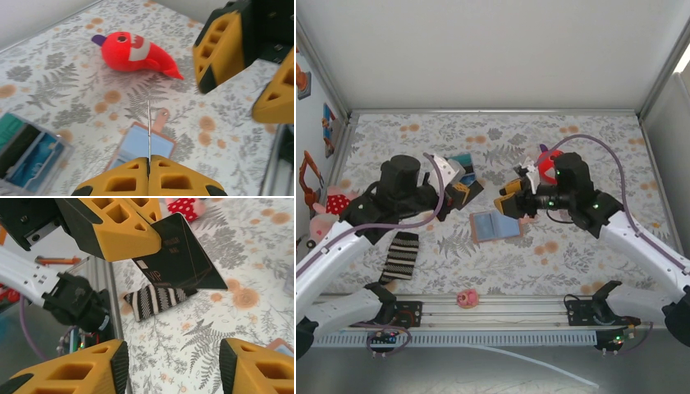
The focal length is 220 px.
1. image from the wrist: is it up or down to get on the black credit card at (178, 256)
up
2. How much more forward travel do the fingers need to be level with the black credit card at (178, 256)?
5.9 cm
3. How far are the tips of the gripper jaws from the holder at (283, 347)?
28.2 cm
